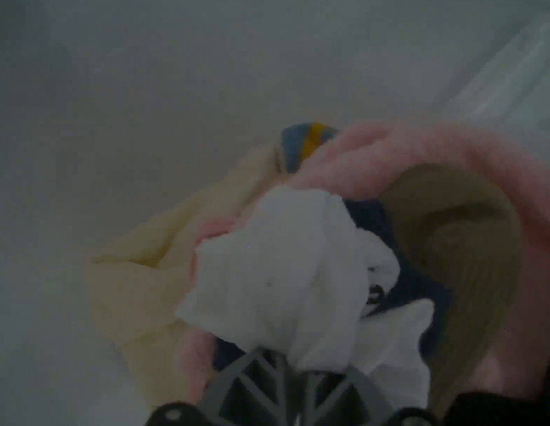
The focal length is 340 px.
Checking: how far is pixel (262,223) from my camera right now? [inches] About 5 inches.
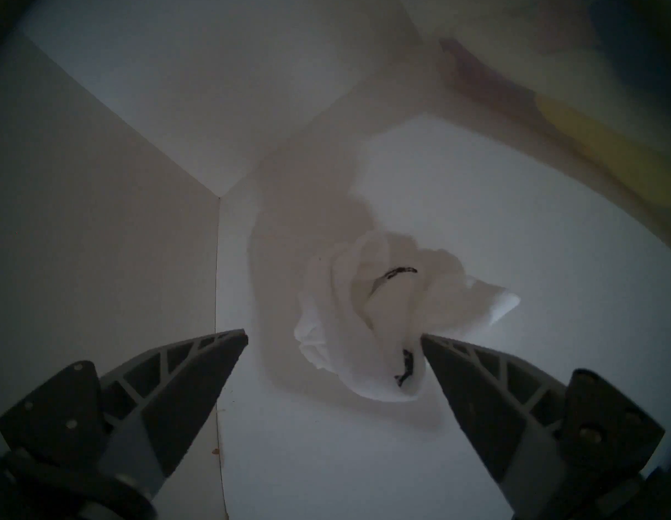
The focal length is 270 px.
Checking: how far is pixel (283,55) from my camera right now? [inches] About 13 inches.
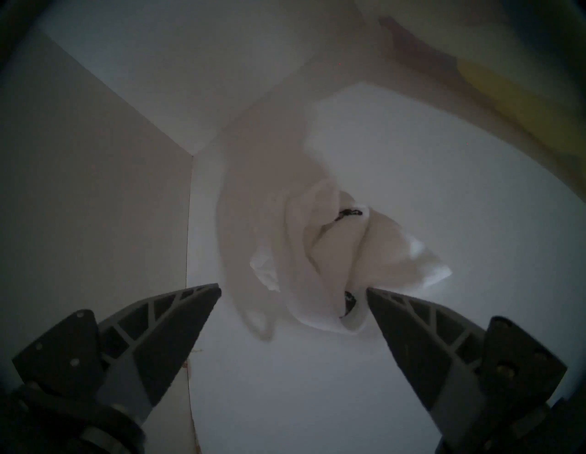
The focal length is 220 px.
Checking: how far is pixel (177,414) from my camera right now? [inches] About 6 inches.
